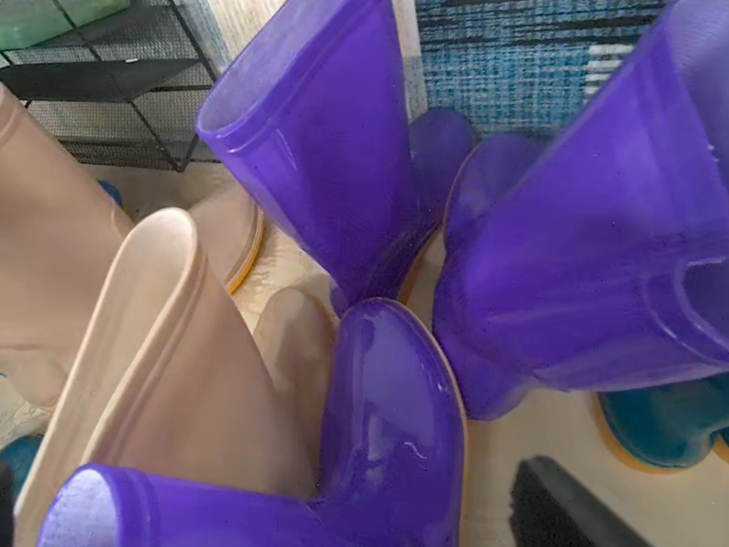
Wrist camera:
<question>please estimate depth for pixel <433, 123>
A rough figure will do.</question>
<answer>55 cm.</answer>
<question>Give me the depth of pixel <709, 294>. A rough figure will do.</question>
<answer>20 cm.</answer>
<question>Could you estimate how far pixel <597, 98> is from the camera? A rough figure will do.</question>
<answer>28 cm.</answer>
<question>quick check: pixel <602, 303> or pixel <106, 117> closer to cam?</question>
<answer>Pixel <602, 303>.</answer>
<question>Pixel <719, 279> closer than pixel <398, 77>? True or false?</question>
<answer>True.</answer>
<question>How far is pixel <106, 117> away from pixel <398, 77>? A rough figure will do.</question>
<answer>48 cm.</answer>
<question>Next, the distance between pixel <433, 123> and pixel <602, 303>. A rough figure will do.</question>
<answer>35 cm.</answer>
